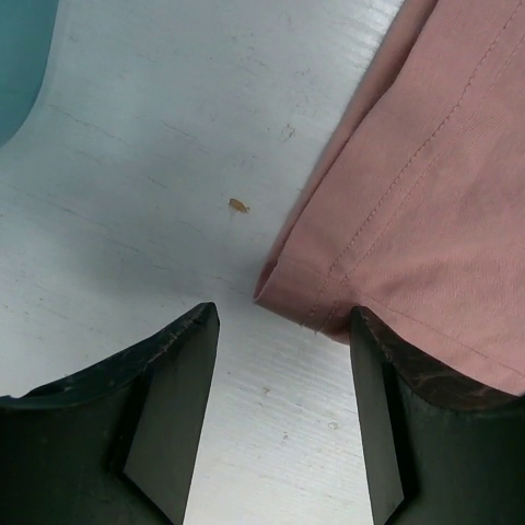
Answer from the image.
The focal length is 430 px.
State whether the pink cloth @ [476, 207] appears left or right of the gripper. Right.
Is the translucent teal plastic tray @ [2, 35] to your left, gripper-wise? Yes.
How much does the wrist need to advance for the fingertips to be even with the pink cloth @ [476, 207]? 0.9 in.
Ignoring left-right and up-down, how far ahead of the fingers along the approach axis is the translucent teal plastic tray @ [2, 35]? 1.6 in.
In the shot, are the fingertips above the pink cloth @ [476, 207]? No.
